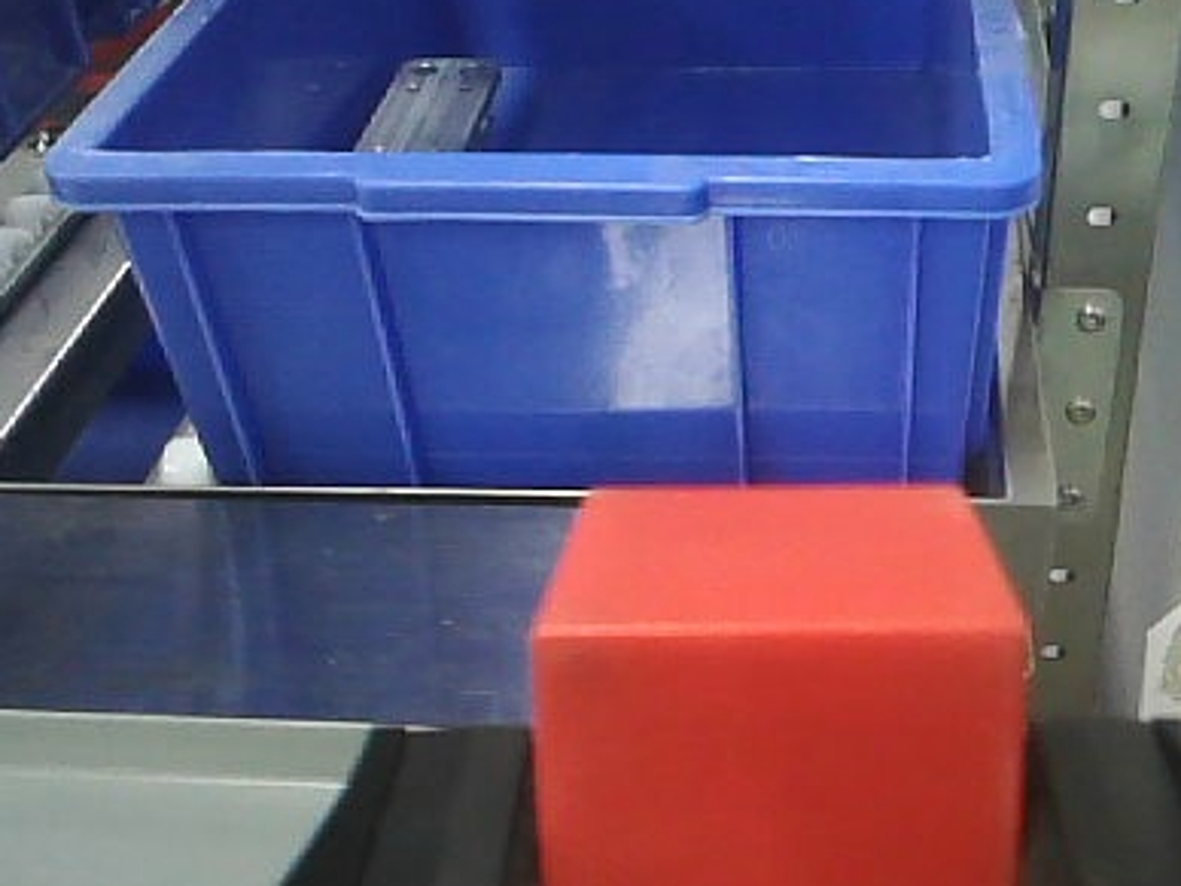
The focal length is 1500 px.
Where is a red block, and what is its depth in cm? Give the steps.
Position in the image: (786, 747)
Edges: (534, 771), (1024, 771)
Size in pixels = 1024 - 534 = 490 px
True size ~ 3.5 cm
Depth = focal length * true size / size in pixels = 1500 * 3.5 / 490 = 10.7 cm
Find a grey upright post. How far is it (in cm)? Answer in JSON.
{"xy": [1115, 101], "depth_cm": 65.8}
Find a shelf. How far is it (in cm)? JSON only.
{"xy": [196, 589], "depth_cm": 54.0}
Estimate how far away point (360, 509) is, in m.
0.586
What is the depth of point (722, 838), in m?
0.106
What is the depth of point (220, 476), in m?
0.619
